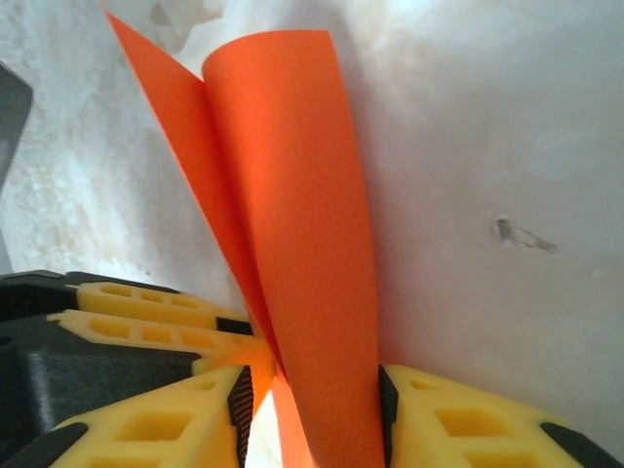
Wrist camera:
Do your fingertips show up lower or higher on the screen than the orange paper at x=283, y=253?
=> In the picture, the fingertips appear lower than the orange paper at x=283, y=253.
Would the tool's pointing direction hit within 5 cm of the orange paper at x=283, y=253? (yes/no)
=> yes
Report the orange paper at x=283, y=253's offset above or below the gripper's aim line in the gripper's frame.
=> The up/down move of the end effector in its own frame that lines it up with the orange paper at x=283, y=253 is 2.5 cm up.
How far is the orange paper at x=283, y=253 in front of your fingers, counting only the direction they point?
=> Along the tool axis, the orange paper at x=283, y=253 sits beyond the tool tip by 2.0 cm.
